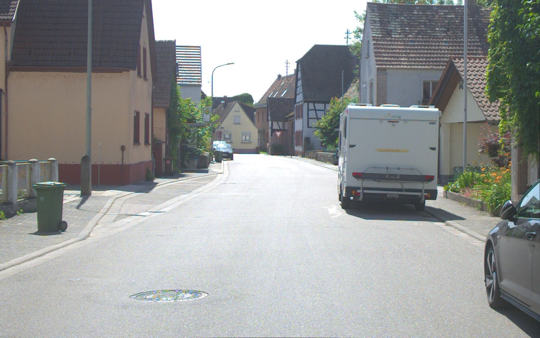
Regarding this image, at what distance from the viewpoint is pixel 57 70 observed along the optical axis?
36852 mm

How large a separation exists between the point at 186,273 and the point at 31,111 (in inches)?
1037

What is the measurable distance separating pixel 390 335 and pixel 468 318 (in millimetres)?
1218

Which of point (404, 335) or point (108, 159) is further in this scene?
point (108, 159)

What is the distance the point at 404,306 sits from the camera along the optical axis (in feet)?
31.2

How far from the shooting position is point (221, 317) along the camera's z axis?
8.87 meters

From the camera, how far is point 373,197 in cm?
2370

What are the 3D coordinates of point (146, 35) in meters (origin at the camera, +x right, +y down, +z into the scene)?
(-4.79, -5.06, 37.92)

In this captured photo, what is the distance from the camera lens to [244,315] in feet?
28.9

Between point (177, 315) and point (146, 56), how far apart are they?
29.2 meters

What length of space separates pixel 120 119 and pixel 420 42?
913 inches

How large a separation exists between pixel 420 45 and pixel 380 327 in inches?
1860

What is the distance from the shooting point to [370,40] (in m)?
58.5

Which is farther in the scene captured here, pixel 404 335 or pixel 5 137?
pixel 5 137

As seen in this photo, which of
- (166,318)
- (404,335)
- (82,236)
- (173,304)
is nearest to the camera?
(404,335)

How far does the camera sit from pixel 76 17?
38245 mm

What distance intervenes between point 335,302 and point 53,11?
31.0 m

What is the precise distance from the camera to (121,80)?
37.1 m

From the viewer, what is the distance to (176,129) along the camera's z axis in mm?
49315

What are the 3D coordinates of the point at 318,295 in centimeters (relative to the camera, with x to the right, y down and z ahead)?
(53, 136, 1020)

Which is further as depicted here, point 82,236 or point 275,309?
point 82,236

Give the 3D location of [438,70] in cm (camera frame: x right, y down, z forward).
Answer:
(940, -523, 5333)

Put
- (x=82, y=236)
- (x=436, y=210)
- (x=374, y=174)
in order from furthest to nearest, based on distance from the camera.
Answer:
(x=436, y=210), (x=374, y=174), (x=82, y=236)
